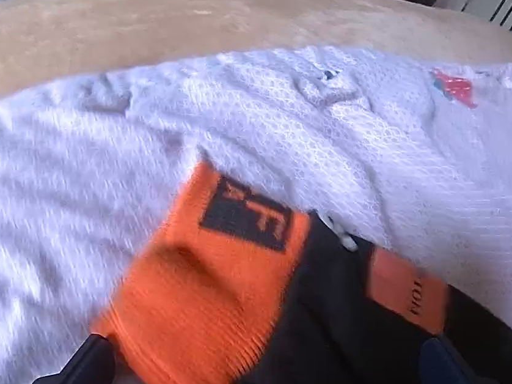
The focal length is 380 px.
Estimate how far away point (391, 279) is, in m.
0.158
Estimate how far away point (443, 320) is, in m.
0.155
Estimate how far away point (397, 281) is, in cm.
15.8
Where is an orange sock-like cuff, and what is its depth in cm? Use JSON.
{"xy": [192, 315], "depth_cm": 11.6}
